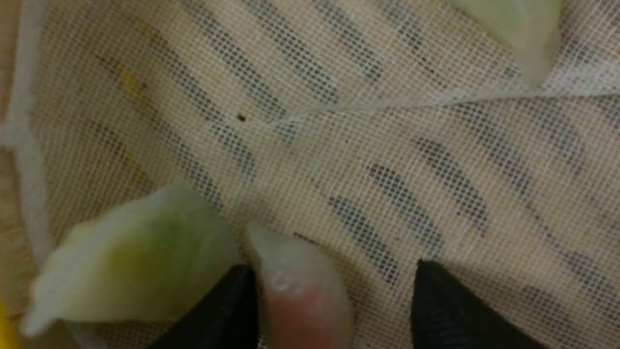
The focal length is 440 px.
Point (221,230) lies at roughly 117 mm from the camera.
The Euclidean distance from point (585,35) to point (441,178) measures 47 mm.
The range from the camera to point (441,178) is 114 mm.
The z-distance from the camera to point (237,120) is 120 mm.
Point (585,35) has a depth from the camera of 105 mm.
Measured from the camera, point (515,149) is 111 mm away.
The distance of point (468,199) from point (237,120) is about 65 mm.
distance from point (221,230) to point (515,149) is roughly 78 mm
